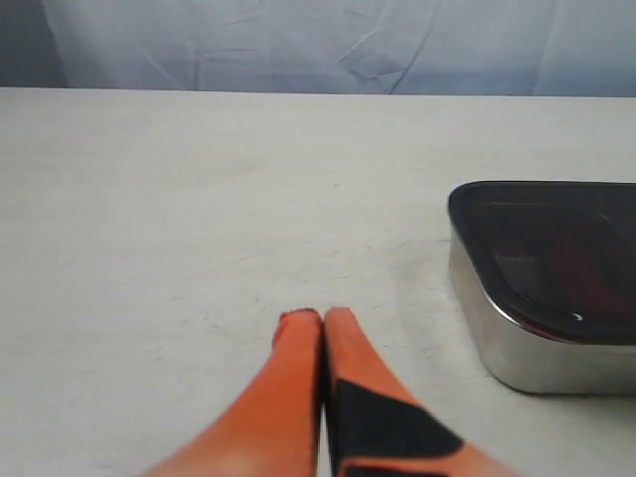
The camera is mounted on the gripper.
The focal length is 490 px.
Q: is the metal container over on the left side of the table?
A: no, the metal container is on the right side.
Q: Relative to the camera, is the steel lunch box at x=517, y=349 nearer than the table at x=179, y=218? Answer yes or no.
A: Yes
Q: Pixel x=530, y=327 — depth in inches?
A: 10.0 inches
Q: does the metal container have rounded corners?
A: yes, its corners are rounded.
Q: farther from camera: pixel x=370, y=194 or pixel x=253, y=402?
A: Pixel x=370, y=194
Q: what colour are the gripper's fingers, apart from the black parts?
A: they're orange.
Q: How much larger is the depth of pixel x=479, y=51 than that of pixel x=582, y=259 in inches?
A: 15.2 inches
